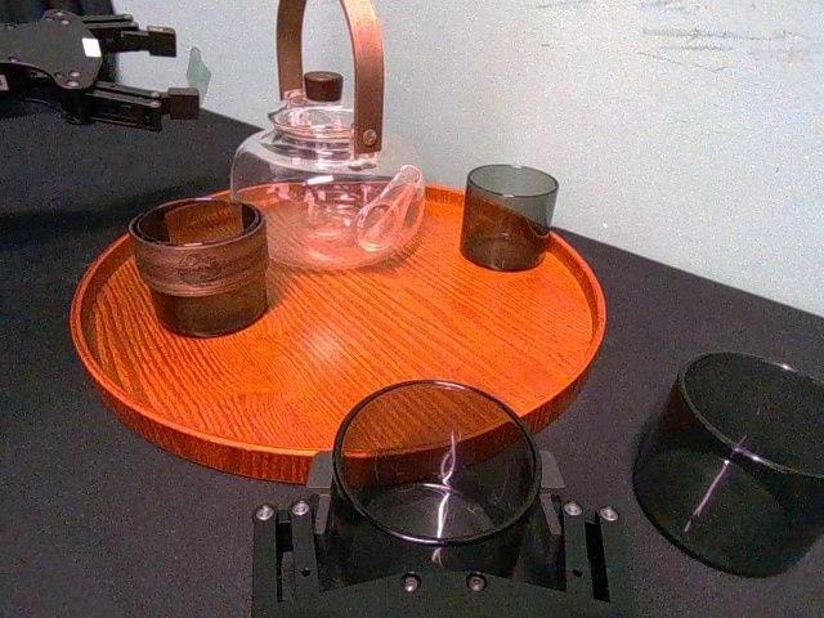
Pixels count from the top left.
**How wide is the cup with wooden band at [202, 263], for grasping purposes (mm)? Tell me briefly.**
Around 66 mm, I'd say.

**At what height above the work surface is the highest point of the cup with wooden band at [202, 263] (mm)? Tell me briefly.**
It reaches 63 mm.

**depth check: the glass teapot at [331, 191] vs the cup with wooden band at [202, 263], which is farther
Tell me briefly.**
That's the glass teapot.

